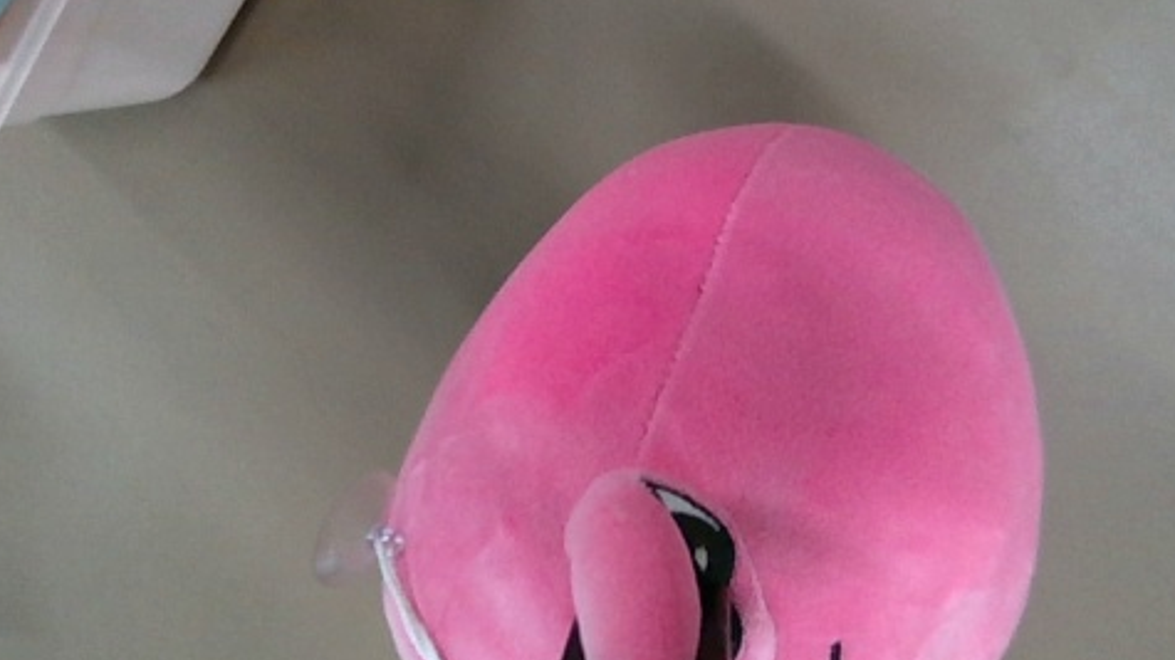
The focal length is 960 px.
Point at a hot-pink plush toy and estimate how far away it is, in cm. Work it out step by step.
Position in the image: (765, 325)
Edge pixels: (401, 654), (1008, 311)
Size in the image = √((1008 − 401)² + (654 − 311)²) = 697 px
Actual size ≈ 14.8 cm
Depth = focal length × actual size ÷ size in the image = 960 × 14.8 ÷ 697 = 20.4 cm
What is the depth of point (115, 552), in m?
0.60
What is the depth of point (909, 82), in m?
0.42
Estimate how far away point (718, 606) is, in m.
0.15
